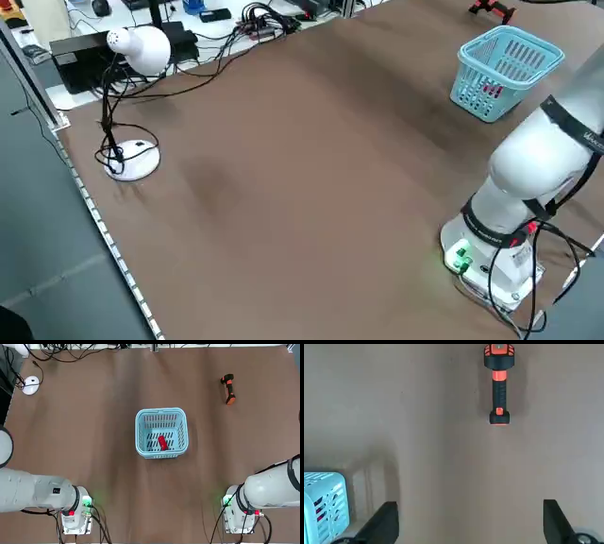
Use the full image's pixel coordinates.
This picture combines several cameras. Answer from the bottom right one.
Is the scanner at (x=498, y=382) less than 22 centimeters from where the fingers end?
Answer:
No.
